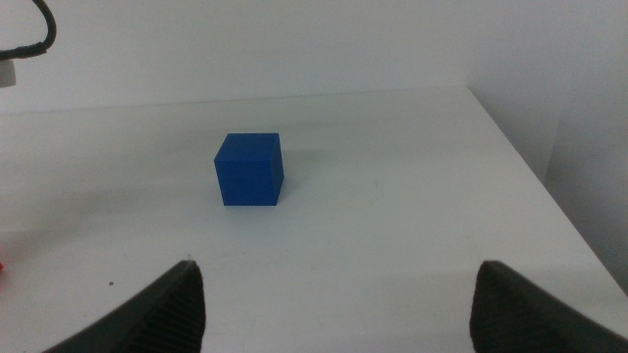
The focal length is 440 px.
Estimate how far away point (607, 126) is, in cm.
55.0
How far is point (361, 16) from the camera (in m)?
0.567
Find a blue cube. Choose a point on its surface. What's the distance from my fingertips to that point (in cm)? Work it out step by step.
Where the fingertips would meet: pixel (334, 298), depth ≈ 11.9 cm
Blue cube: pixel (247, 161), depth ≈ 38.3 cm
Forward = object depth - fingertip depth = 38.3 - 11.9 = 26.4 cm
Right of the fingertips ≈ -5.9 cm
Down from the fingertips ≈ -4.7 cm
Straight-line distance = √(forward² + right² + down²) = √(26.4² + (-5.9)² + (-4.7)²) = 27.5 cm
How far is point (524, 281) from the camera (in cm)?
10.3
